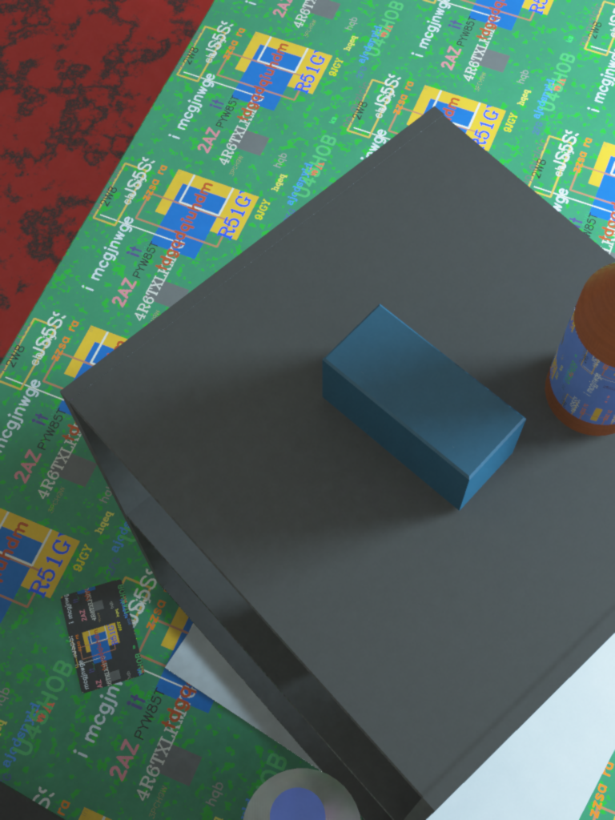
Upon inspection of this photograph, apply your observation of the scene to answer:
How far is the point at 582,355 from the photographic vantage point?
53.6 cm

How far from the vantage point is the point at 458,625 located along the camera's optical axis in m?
0.56

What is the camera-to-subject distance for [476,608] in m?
0.56

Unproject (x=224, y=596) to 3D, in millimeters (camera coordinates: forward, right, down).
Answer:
(757, -56, 126)

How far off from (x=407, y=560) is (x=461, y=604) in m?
0.03

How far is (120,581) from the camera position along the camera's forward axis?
96.7 cm

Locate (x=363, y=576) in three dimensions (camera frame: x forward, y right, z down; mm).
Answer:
(566, 28, 84)

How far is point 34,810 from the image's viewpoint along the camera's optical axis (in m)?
0.88

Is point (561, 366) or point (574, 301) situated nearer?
point (561, 366)

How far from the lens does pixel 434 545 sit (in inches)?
22.52

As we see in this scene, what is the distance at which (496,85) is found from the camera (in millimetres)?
1181

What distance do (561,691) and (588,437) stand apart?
0.40 meters

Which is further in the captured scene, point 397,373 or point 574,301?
point 574,301

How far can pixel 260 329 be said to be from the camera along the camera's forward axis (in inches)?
24.58

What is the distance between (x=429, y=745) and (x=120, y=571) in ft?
1.61

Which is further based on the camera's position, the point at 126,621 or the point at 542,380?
the point at 126,621

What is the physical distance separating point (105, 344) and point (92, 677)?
0.31 metres
